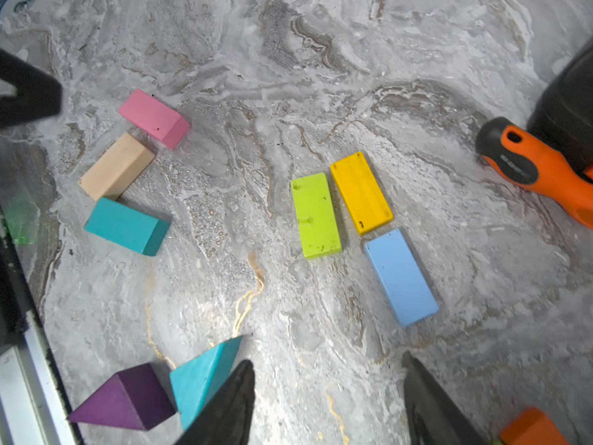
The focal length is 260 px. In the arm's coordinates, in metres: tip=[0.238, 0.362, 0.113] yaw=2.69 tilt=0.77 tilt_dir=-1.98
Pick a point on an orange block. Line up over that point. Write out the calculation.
Orange block: pixel (536, 438)
Spot straight below the gripper: (337, 344)
Error right in the picture ≈ 0.121 m
Error up in the picture ≈ -0.046 m
Picture right, in the arm's axes = (cos(yaw), sin(yaw)) = (cos(2.69), sin(2.69)) = (-0.900, 0.436)
Picture up, in the arm's axes = (-sin(yaw), cos(yaw)) = (-0.436, -0.900)
Move = error right × picture right + error up × picture up = 0.121 × (-0.900, 0.436) + (-0.046) × (-0.436, -0.900) = (-0.089, 0.094) m
New position = tip + move = (0.238, 0.362) + (-0.089, 0.094) = (0.149, 0.456) m
Length of the move = √((-0.089)² + 0.094²) = 0.129 m
Lined up to begin with (within 0.02 m)? 0.129 ≥ 0.02, so no
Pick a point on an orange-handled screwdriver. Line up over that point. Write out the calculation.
Orange-handled screwdriver: pixel (548, 174)
Spot straight below the gripper: (337, 344)
Error right in the picture ≈ 0.151 m
Error up in the picture ≈ 0.110 m
Picture right, in the arm's axes = (cos(yaw), sin(yaw)) = (cos(2.69), sin(2.69)) = (-0.900, 0.436)
Picture up, in the arm's axes = (-sin(yaw), cos(yaw)) = (-0.436, -0.900)
Move = error right × picture right + error up × picture up = 0.151 × (-0.900, 0.436) + 0.110 × (-0.436, -0.900) = (-0.184, -0.033) m
New position = tip + move = (0.238, 0.362) + (-0.184, -0.033) = (0.054, 0.329) m
Length of the move = √((-0.184)² + (-0.033)²) = 0.187 m
Lined up to begin with (within 0.02 m)? 0.187 ≥ 0.02, so no
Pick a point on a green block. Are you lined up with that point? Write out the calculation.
Green block: pixel (315, 215)
Spot straight below the gripper: (337, 344)
Error right in the picture ≈ -0.017 m
Error up in the picture ≈ 0.087 m
Picture right, in the arm's axes = (cos(yaw), sin(yaw)) = (cos(2.69), sin(2.69)) = (-0.900, 0.436)
Picture up, in the arm's axes = (-sin(yaw), cos(yaw)) = (-0.436, -0.900)
Move = error right × picture right + error up × picture up = -0.017 × (-0.900, 0.436) + 0.087 × (-0.436, -0.900) = (-0.023, -0.086) m
New position = tip + move = (0.238, 0.362) + (-0.023, -0.086) = (0.215, 0.276) m
Length of the move = √((-0.023)² + (-0.086)²) = 0.089 m
Lined up (within 0.02 m)? 0.089 ≥ 0.02, so no
